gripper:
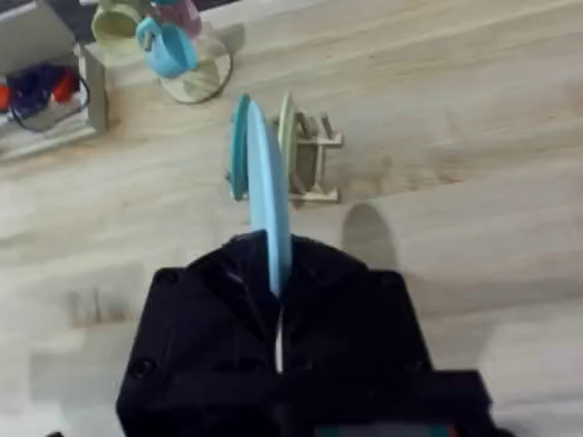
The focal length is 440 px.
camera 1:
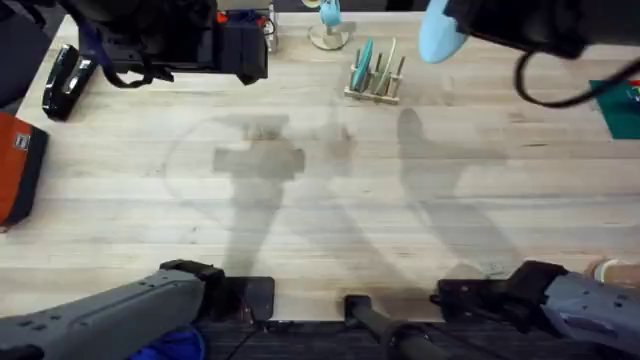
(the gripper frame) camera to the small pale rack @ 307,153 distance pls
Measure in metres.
0.526m
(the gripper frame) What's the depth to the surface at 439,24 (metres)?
0.541m
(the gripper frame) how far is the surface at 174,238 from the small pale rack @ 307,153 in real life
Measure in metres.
0.193m
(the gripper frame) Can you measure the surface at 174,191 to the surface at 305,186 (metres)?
0.170m
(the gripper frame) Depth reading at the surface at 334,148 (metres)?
0.527m
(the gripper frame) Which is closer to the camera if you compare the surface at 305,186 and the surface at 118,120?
the surface at 305,186
